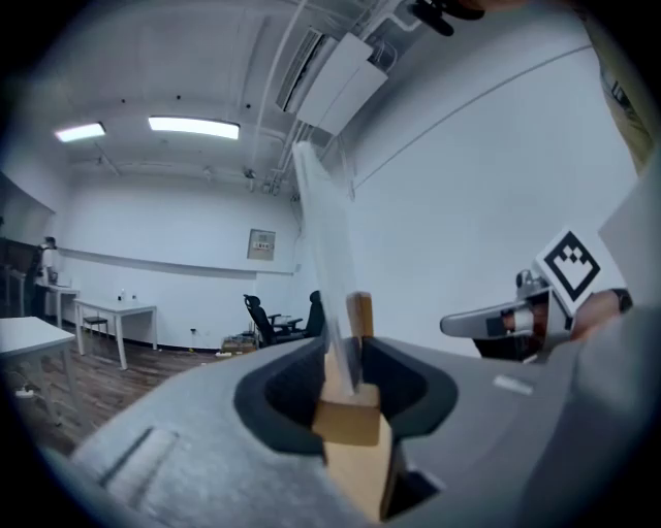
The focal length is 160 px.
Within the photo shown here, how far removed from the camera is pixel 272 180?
93.70 inches

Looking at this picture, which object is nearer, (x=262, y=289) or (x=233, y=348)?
(x=233, y=348)

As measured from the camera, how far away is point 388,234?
1053 mm

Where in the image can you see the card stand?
(350, 418)

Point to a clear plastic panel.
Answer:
(322, 249)

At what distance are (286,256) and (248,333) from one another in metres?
1.447

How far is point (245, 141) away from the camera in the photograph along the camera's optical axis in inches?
67.58

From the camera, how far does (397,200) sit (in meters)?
1.002

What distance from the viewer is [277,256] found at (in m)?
2.652

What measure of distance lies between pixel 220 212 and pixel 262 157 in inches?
46.03

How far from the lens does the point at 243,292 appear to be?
7.732ft

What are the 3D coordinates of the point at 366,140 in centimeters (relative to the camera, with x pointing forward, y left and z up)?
(137.5, -31.4, 127.9)

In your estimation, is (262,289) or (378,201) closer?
(378,201)

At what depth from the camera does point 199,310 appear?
1961 millimetres

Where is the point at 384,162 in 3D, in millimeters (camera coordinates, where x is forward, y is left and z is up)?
(1113, -396, 817)

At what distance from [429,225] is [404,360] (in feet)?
2.994

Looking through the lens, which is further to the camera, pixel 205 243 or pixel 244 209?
pixel 244 209

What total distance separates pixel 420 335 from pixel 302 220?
2761 mm

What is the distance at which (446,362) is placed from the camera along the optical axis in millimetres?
59
